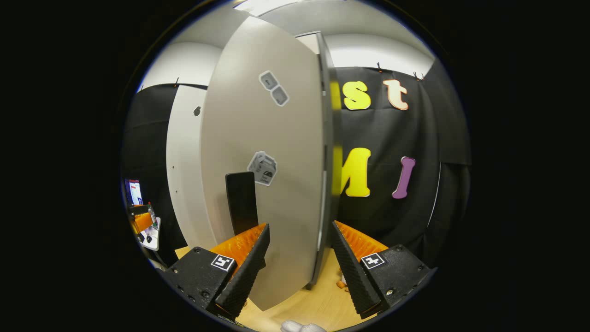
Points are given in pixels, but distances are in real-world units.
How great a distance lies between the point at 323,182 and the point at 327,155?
0.07 meters

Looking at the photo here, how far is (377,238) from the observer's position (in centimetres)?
77.8

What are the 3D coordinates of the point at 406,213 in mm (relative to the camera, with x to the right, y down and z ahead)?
(769, 283, 676)

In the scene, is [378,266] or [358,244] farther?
[358,244]

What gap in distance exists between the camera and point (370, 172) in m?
0.74

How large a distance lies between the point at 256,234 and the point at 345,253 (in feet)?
0.28

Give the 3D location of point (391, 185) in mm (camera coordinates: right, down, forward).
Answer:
(594, 56, 702)

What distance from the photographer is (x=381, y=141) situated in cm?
68.4

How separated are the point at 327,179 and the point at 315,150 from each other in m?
0.08

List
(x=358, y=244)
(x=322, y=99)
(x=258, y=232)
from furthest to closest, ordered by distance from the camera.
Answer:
(x=322, y=99) → (x=258, y=232) → (x=358, y=244)

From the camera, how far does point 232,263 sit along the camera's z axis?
6.4 centimetres

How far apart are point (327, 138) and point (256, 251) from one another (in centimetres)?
28.4

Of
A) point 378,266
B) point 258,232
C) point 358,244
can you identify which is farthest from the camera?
point 258,232

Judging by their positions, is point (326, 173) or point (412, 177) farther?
point (412, 177)

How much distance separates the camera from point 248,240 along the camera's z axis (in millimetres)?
110

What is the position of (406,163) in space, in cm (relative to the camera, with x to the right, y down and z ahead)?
(69.0, -9.6, 64.3)

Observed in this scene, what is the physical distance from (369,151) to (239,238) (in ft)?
2.68

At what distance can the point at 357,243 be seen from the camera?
98 mm

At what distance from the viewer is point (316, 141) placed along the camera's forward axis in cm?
28.4

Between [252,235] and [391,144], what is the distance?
2.865 feet

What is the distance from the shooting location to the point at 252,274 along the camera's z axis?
0.08 m

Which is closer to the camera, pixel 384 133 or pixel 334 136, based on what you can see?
pixel 334 136

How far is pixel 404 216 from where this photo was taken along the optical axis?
0.69 metres
